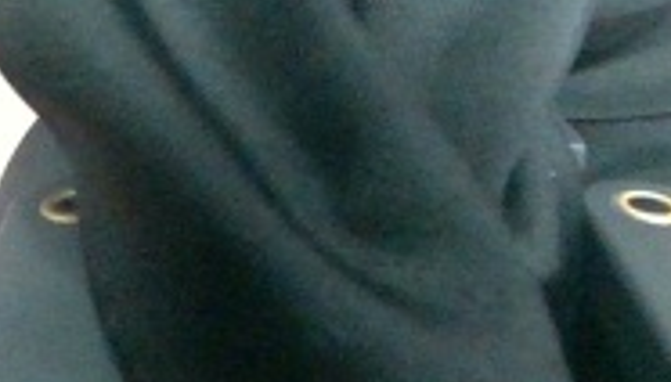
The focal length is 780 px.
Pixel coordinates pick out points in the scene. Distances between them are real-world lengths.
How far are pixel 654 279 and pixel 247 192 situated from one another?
0.131ft

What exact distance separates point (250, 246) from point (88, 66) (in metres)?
0.019

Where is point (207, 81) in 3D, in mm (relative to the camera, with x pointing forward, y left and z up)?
(59, 10, 8)

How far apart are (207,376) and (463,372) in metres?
0.019

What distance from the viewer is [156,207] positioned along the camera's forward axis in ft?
0.196

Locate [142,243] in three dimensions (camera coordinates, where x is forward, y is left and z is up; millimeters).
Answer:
(61, 15, -4)

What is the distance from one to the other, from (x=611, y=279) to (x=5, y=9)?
0.197 ft

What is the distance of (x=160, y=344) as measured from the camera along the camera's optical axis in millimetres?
62

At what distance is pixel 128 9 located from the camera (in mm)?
60

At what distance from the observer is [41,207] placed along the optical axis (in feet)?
0.276

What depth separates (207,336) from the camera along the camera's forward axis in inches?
2.38

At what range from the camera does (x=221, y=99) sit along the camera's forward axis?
59 mm

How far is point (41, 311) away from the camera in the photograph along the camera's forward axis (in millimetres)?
69

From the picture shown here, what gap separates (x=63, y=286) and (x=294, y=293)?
27 millimetres

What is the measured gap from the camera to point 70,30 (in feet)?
0.193

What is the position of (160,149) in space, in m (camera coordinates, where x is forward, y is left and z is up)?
(0.059, 0.013, 0.003)

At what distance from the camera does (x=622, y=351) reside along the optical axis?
7.4 cm
